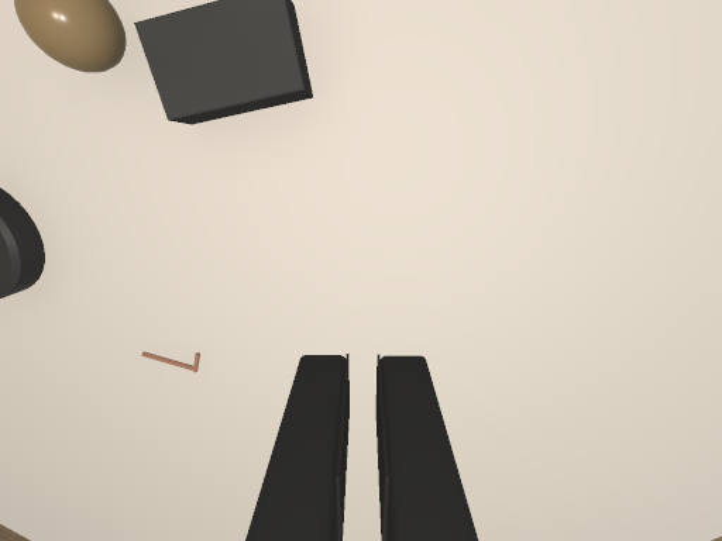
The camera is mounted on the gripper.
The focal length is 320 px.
Which way, up or down in its own camera frame, should the end effector shift to point directly at the ball?
up
Does the TCP fall short of the ball after 30 cm along its heading? Yes or no?
No.
how much do we shift the wrist sideways to center the fingers on the ball
[cm] No need to be exact. Leave out the unit. Use signs: + is right.
-14
Should the hand be moved left or right to match up with the hex key?
left
